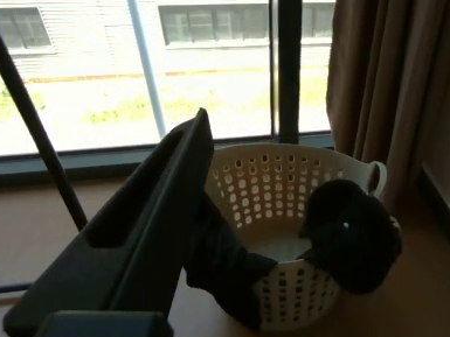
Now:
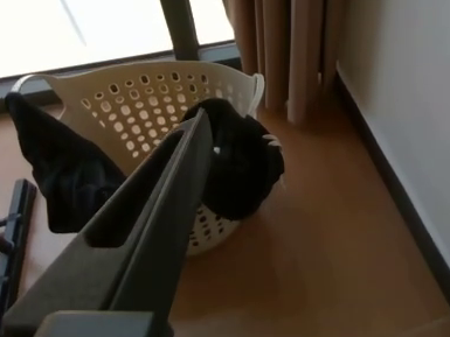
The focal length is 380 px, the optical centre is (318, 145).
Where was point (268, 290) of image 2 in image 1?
out of view
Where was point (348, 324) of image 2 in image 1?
out of view
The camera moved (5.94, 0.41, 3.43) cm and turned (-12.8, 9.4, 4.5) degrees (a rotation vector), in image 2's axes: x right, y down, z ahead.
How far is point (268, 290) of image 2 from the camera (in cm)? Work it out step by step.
Match in image 1: out of view, so can't triangulate
Estimated depth ≈ 78.5 cm
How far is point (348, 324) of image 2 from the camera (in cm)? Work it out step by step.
Match in image 1: out of view, so can't triangulate
Estimated depth ≈ 74.1 cm
